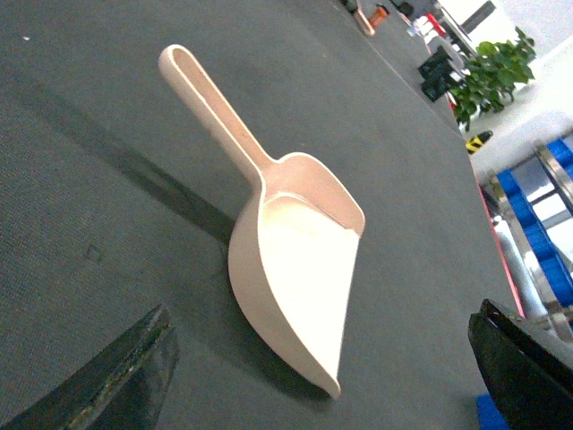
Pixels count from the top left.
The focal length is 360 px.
point <277, 320> distance from viewpoint - 0.273m
point <86, 138> distance from viewpoint - 0.298m
point <47, 176> distance from viewpoint - 0.261m
the tray seen at <295, 269> distance from viewpoint - 0.375m
point <24, 217> distance from viewpoint - 0.237m
point <147, 371> distance from viewpoint - 0.083m
range to point <238, 299> - 0.297m
point <300, 292> depth value - 0.361m
